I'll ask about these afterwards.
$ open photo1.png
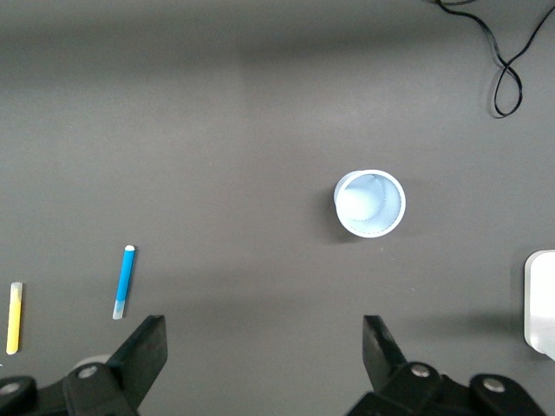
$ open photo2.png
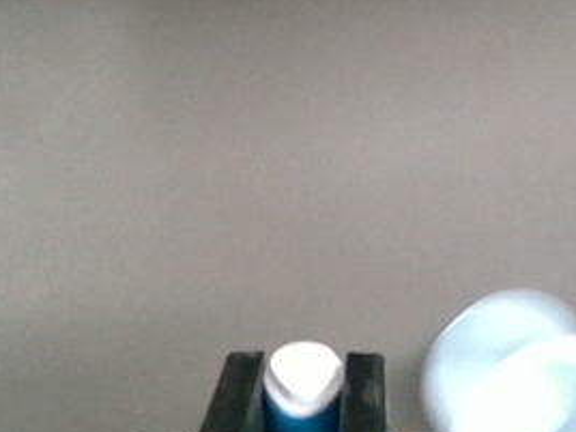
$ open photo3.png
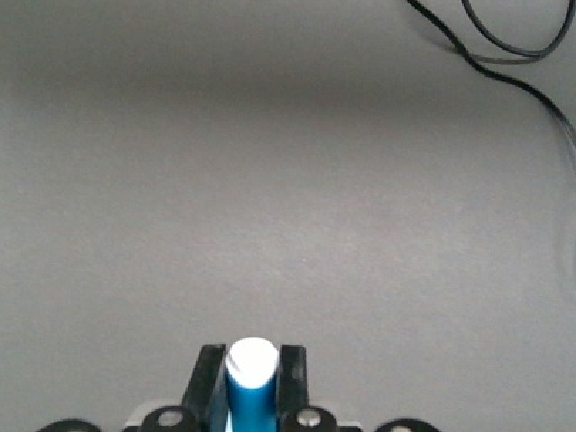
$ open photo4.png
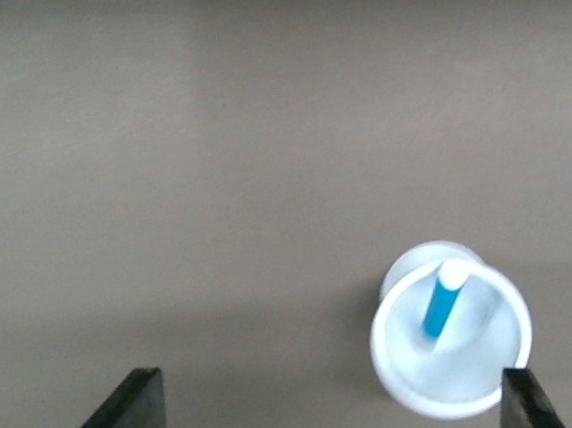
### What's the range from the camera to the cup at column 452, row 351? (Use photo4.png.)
40.2 cm or so.

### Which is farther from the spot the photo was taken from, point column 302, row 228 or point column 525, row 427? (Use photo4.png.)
Farther: point column 302, row 228

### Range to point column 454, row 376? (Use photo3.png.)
Looks like 33.7 cm.

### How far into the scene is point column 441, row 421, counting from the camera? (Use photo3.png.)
Estimated at 32.9 cm.

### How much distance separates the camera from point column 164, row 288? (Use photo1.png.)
It's about 57.0 cm away.

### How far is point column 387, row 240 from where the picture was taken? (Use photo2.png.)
About 42.9 cm.

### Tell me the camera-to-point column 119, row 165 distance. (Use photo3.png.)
I'd estimate 34.0 cm.

